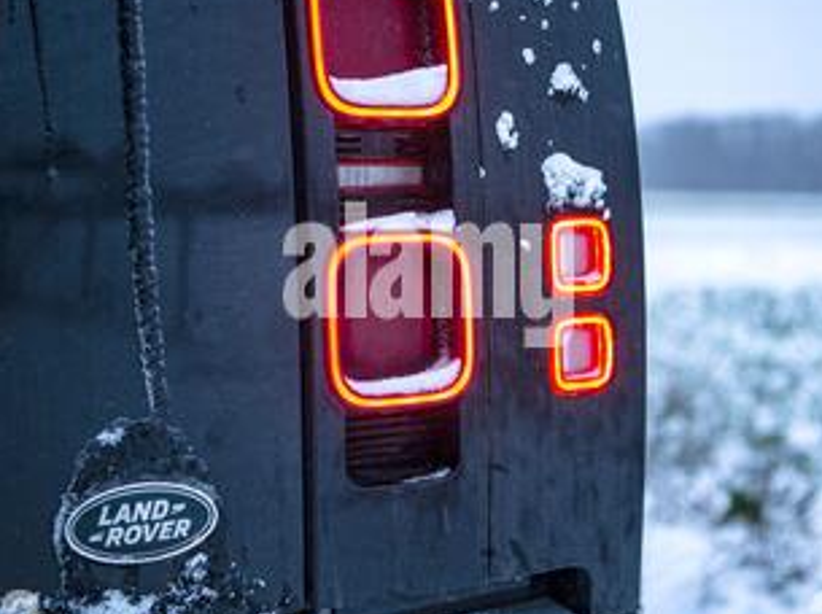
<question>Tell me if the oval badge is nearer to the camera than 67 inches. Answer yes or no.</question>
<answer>yes</answer>
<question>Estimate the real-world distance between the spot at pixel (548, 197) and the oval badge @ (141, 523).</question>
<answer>12.7 inches</answer>
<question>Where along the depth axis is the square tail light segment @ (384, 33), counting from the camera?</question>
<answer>29.9 inches</answer>
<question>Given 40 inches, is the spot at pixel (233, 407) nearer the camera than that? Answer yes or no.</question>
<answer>yes</answer>
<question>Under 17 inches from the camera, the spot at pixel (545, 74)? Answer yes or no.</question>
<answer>no</answer>
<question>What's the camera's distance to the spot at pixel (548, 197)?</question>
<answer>31.2 inches</answer>
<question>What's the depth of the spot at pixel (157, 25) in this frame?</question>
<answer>27.9 inches</answer>
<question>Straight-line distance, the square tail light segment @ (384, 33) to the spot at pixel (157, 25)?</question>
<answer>5.5 inches</answer>
